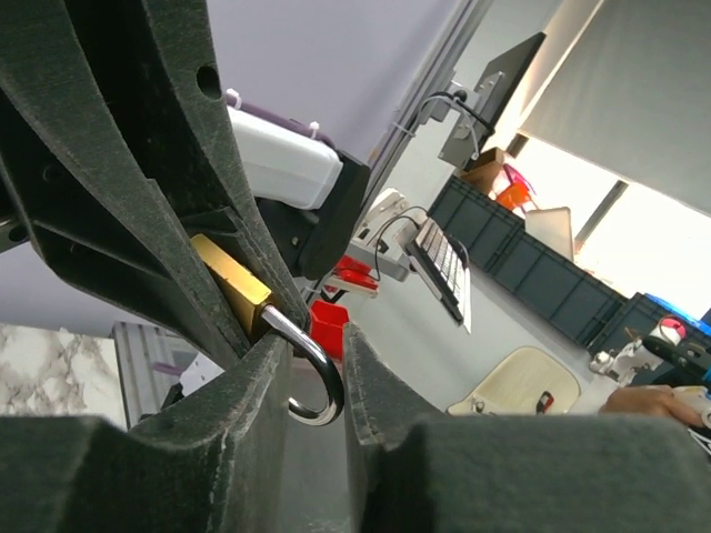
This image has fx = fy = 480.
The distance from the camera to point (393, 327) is 307.2 centimeters.
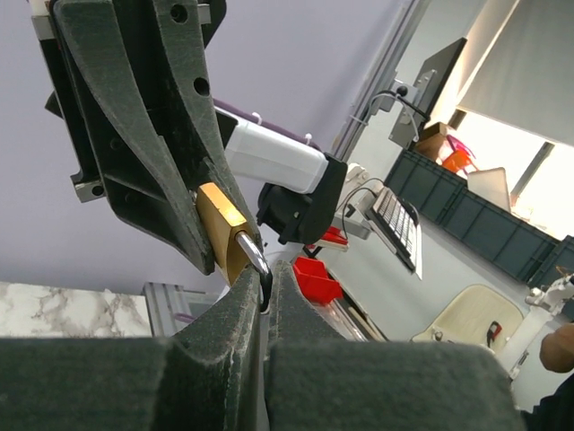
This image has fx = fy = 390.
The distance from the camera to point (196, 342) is 7.3 centimeters.
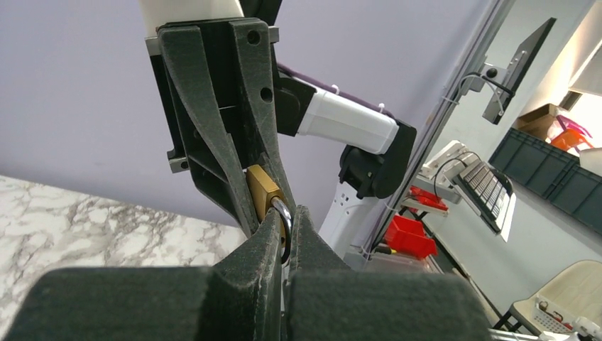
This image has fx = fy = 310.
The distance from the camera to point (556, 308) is 173.2 centimeters.
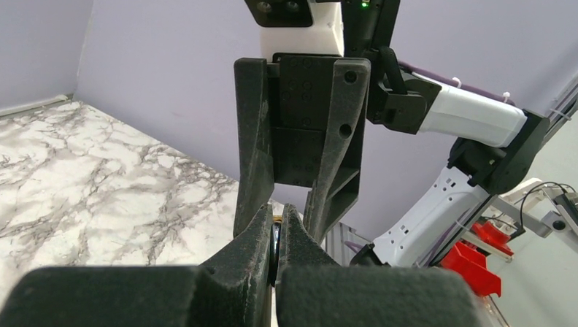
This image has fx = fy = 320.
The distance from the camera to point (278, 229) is 11.1 centimeters.
